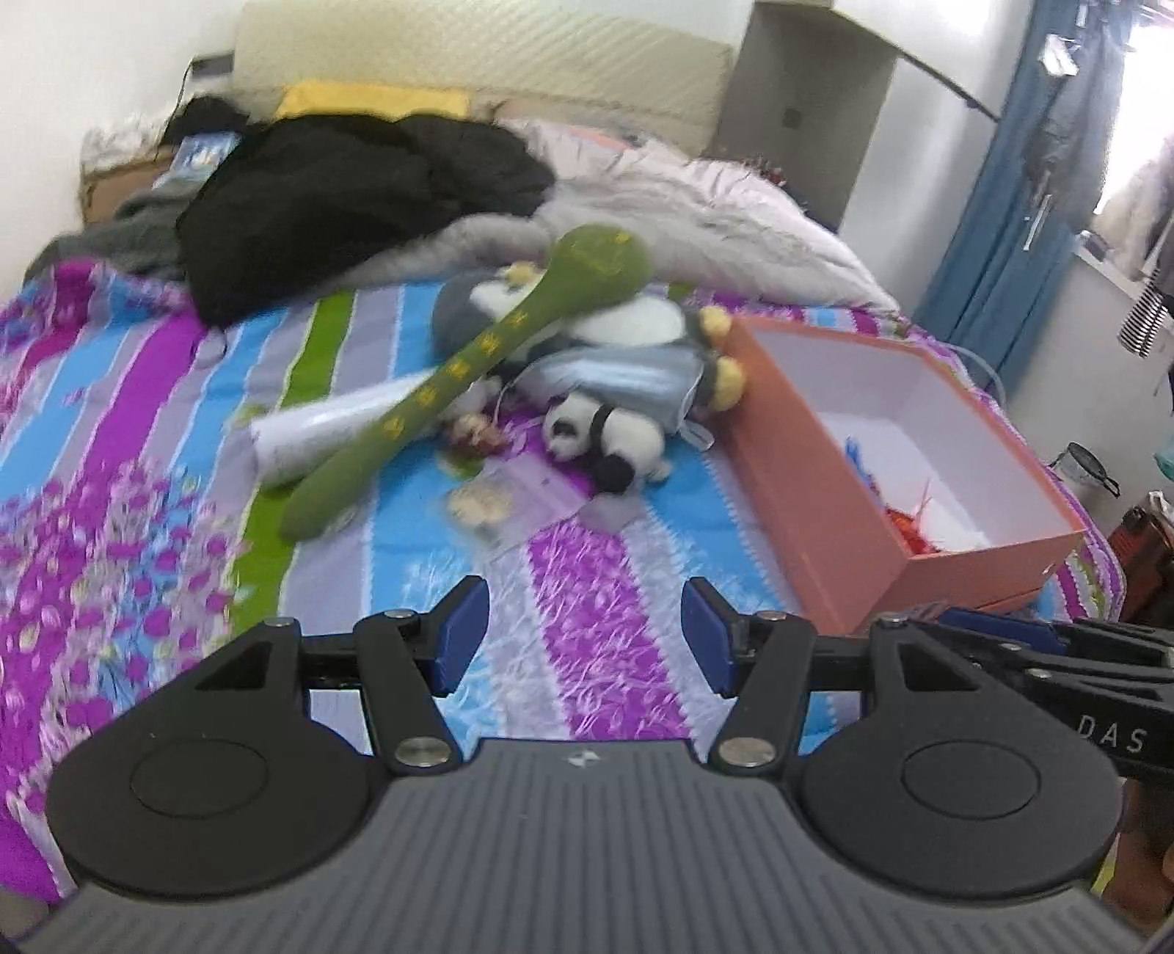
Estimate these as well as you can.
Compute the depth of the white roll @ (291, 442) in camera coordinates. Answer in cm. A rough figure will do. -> about 39cm
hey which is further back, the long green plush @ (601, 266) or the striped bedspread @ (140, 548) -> the long green plush
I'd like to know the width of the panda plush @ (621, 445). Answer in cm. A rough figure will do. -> about 7cm
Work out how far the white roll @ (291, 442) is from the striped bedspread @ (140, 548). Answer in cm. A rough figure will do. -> about 16cm
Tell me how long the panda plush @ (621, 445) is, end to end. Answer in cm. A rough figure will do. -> about 13cm
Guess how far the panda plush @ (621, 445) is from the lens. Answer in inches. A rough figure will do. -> about 18in
